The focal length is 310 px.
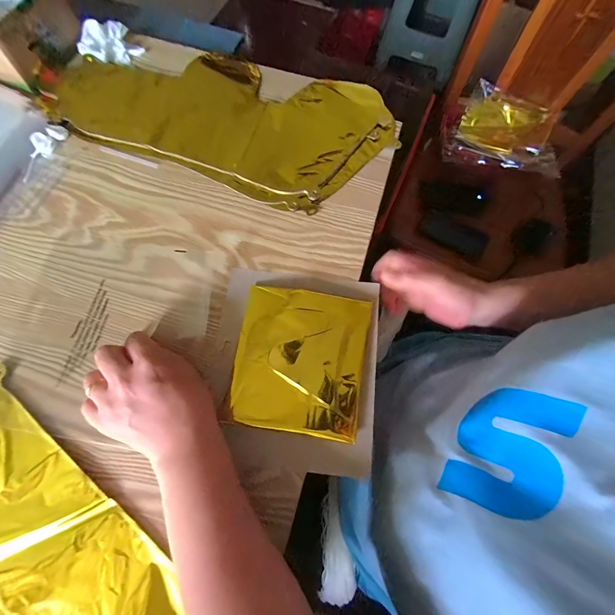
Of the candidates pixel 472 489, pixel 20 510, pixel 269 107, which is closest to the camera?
pixel 472 489

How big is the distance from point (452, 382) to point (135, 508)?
11.83 inches

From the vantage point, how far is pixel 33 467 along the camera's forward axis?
274 millimetres

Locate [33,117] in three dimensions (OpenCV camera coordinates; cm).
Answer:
(-35.5, -24.6, 39.8)

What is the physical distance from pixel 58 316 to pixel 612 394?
1.483ft

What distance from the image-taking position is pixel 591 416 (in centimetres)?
16.5

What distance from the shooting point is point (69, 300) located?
327 millimetres

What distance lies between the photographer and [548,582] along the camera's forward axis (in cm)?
13.6

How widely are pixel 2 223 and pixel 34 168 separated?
0.08 meters

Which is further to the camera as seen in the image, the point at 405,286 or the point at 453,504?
the point at 405,286

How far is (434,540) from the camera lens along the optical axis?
0.19 m

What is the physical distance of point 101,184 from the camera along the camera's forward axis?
378mm

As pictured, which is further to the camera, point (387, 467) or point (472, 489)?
point (387, 467)

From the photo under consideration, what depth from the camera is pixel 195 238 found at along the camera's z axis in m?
0.35

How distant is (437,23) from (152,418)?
218.1 centimetres

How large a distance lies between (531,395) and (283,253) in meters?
0.26

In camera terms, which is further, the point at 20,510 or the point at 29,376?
the point at 29,376

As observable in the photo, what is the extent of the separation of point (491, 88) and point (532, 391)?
92.3 centimetres

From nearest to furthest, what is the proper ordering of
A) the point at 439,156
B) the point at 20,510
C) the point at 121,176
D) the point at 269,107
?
the point at 20,510, the point at 121,176, the point at 269,107, the point at 439,156

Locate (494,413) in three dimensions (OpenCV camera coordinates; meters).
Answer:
(0.121, 0.069, 0.200)

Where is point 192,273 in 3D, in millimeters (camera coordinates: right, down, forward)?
(-127, -37, 341)

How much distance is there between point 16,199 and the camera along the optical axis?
1.208 ft

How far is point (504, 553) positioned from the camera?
151 millimetres
